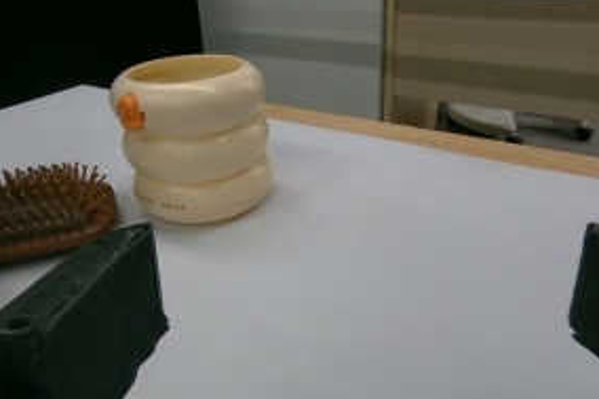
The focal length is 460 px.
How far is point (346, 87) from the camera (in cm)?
157.3
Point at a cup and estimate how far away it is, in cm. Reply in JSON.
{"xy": [192, 138], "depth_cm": 28.8}
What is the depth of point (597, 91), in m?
1.254
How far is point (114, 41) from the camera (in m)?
1.542
